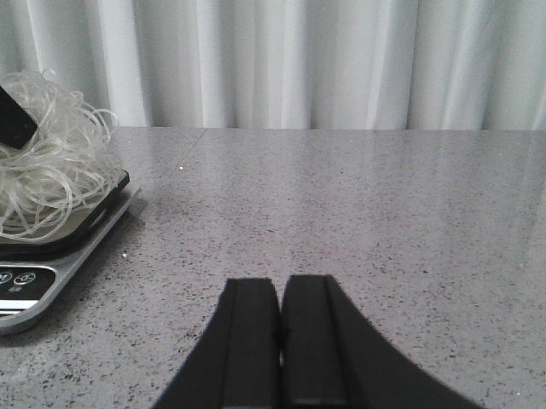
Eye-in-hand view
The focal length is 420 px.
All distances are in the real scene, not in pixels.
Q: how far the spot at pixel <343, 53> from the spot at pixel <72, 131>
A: 0.474 meters
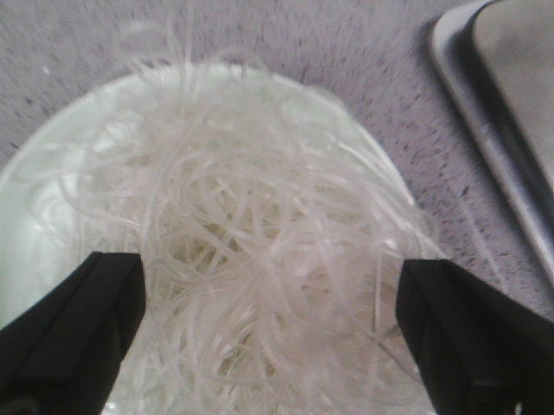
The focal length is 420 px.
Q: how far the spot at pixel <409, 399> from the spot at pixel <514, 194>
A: 0.115 meters
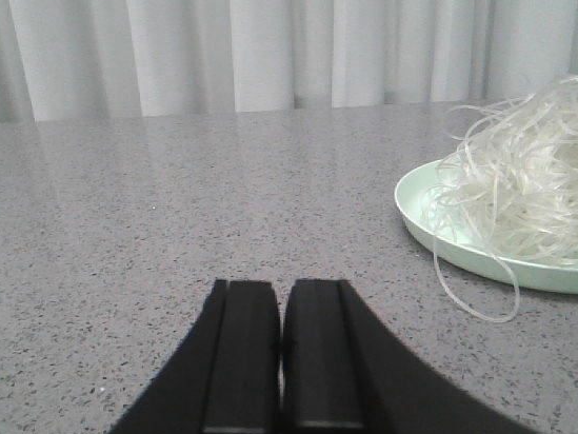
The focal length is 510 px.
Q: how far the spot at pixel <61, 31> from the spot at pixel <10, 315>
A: 0.528 meters
